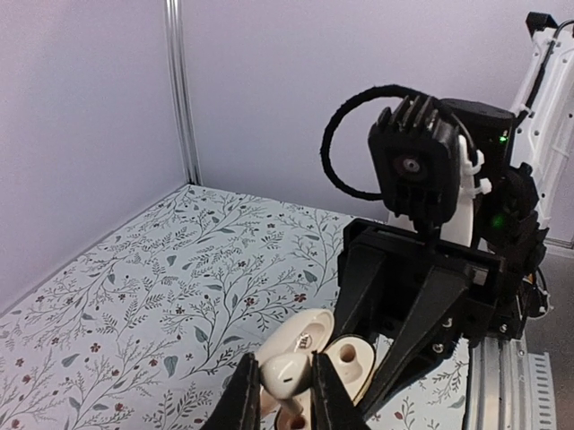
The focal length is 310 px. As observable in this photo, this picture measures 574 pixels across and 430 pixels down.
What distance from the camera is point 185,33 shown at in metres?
0.671

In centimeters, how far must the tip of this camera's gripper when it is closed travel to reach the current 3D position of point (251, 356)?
1.3

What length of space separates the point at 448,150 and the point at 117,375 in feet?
1.380

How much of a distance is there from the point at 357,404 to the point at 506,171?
213mm

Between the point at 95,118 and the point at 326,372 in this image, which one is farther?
the point at 95,118

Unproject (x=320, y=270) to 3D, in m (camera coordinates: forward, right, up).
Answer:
(0.492, 0.060, -0.099)

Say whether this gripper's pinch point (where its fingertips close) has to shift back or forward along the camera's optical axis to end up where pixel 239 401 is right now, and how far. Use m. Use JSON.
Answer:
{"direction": "back", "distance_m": 0.027}

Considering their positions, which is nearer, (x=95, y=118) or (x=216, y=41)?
(x=95, y=118)

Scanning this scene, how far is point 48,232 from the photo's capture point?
485mm

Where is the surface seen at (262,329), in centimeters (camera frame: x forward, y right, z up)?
(39.4, -3.0, -16.1)

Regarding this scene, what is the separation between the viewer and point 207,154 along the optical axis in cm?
82.0

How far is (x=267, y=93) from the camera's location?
2.166 ft

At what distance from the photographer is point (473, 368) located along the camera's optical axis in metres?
0.302

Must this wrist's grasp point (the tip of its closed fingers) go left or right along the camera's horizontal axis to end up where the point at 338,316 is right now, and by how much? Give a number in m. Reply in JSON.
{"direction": "right", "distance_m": 0.025}

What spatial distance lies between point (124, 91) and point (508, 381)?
0.872 m

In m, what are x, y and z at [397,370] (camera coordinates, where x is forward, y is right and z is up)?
(0.112, 0.048, -0.068)

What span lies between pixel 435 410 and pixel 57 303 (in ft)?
1.937

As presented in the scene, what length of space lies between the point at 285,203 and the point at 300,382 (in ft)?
2.060

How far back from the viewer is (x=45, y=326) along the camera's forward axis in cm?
36.9

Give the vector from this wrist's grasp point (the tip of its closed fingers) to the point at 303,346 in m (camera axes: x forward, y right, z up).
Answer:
(0.019, 0.007, -0.002)

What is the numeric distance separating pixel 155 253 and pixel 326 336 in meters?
0.499

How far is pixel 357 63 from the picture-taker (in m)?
0.544

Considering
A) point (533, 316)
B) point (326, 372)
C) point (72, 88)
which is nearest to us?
point (326, 372)

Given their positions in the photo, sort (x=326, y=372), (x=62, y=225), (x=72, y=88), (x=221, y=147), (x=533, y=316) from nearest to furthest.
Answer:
(x=326, y=372) → (x=533, y=316) → (x=72, y=88) → (x=62, y=225) → (x=221, y=147)

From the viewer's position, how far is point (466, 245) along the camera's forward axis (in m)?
0.149

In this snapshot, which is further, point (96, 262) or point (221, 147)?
point (221, 147)

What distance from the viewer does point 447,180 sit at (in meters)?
0.110
